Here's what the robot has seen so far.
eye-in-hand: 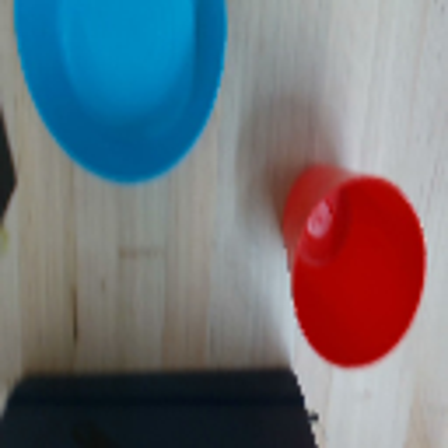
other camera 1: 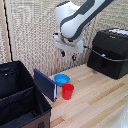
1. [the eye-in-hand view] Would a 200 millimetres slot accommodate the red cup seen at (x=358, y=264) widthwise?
yep
